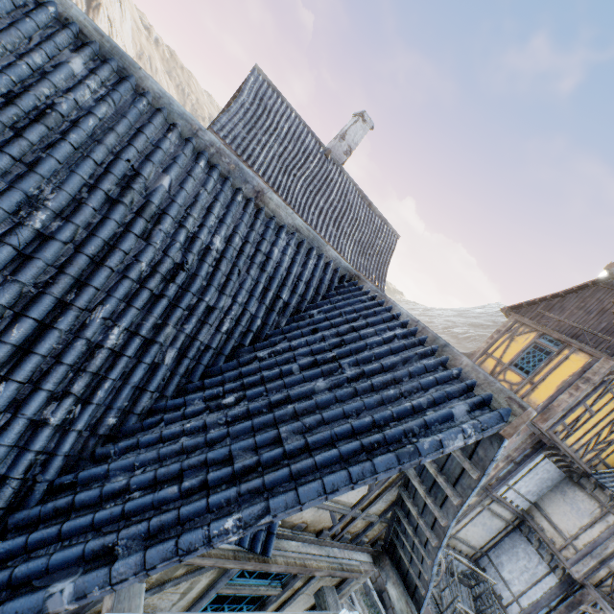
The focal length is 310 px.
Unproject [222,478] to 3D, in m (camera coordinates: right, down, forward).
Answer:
(-0.64, 1.30, 2.32)

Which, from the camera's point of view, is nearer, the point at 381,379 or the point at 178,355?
the point at 381,379

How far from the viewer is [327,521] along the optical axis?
3.97 meters

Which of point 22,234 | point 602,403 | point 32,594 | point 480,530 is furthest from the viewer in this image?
point 480,530

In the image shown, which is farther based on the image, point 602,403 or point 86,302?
point 602,403

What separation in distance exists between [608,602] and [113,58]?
2012cm

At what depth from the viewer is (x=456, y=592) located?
425 inches

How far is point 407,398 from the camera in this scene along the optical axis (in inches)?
111

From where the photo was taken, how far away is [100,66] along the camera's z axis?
2951 mm

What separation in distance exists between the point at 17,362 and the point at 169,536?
5.74 ft

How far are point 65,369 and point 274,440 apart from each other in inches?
72.1

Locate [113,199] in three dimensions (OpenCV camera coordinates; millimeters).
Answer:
(-1848, -1032, 2936)

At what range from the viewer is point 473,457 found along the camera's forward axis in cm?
295

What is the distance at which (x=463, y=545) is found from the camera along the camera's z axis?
41.3ft

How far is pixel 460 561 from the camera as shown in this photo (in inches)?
429

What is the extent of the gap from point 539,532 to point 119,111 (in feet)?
57.1

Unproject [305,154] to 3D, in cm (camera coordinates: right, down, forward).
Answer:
(-6, -633, 1279)

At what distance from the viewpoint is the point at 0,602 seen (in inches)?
69.6

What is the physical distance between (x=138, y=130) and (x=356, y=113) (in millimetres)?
13426

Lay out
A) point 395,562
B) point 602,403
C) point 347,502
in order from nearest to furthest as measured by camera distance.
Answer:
1. point 347,502
2. point 395,562
3. point 602,403

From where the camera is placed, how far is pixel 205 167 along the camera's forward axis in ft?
11.9

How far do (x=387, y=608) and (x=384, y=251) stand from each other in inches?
585

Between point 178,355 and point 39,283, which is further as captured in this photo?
point 178,355
